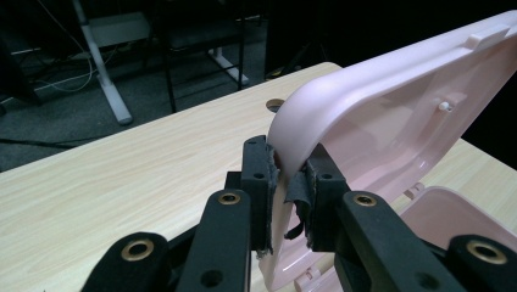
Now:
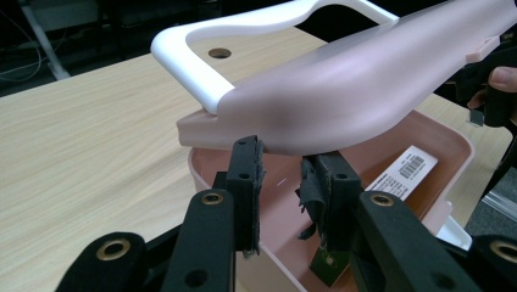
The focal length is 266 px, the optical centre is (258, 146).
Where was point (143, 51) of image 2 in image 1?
[185, 67]
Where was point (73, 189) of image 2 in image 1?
hidden
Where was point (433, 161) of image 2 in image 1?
out of view
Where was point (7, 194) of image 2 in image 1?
[72, 276]
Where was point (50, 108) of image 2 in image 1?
[112, 167]
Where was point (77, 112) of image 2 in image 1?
[137, 174]
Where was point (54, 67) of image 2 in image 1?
[102, 80]
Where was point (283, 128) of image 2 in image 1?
moved
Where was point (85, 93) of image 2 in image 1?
[145, 149]
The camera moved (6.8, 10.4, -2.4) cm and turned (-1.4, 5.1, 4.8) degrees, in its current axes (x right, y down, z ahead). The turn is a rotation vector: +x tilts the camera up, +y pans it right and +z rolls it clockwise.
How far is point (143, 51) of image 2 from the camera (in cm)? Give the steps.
In image 1: (185, 67)
Lens distortion: small
Without the rotation = (185, 67) rotated by (1.4, -5.1, -4.8) degrees = (151, 65)
Disparity in y = 65 − 51 = 14 px
Pixels from centre = 65 − 146 = -81 px
Depth = (focal length × move down − pixels from centre × move ahead) / disparity = (266 × 10.4 − (-81) × (-2.4)) / 14 = (2766.4 − 194.4) / 14 = 2572 / 14 = 183.7 cm
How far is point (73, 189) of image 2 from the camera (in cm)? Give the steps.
In image 1: hidden, so can't triangulate
Depth by eye ≈ 31.9 cm
